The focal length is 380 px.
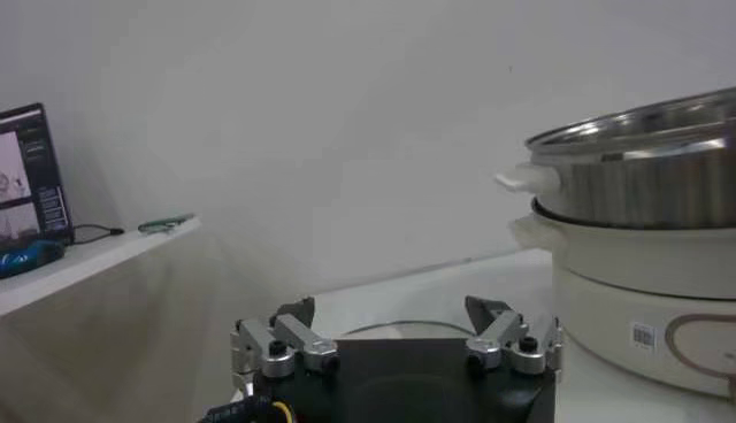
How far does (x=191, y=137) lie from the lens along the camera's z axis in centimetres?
70.5

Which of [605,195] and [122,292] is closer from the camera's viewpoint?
[605,195]

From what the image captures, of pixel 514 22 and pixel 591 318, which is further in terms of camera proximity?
pixel 514 22

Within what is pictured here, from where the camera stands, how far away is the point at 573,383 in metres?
0.351

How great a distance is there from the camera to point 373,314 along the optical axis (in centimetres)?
59.1

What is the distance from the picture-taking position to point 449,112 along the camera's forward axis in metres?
0.663

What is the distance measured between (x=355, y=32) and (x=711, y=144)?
54.3 cm

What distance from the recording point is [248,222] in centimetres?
73.1

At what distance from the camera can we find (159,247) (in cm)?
75.4

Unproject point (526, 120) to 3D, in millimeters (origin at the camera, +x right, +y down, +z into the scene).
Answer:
(269, -165, 656)

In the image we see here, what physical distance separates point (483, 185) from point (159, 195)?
2.032 feet

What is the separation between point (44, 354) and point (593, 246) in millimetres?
1076

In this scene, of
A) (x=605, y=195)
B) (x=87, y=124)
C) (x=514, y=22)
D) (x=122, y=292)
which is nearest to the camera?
(x=605, y=195)

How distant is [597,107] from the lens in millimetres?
641

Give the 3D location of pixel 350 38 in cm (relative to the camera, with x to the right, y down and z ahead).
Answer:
(-3.7, -30.5, 65.0)

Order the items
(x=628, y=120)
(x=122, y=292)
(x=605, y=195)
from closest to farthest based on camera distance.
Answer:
(x=605, y=195), (x=628, y=120), (x=122, y=292)

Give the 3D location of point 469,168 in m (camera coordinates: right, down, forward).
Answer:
(0.177, -0.084, 0.682)

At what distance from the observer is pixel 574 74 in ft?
2.078

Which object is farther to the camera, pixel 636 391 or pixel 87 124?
pixel 87 124

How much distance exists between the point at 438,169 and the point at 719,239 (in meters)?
0.455

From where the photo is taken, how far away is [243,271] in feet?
2.471

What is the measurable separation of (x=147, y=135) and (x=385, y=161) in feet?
1.486

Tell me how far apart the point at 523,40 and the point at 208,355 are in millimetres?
858
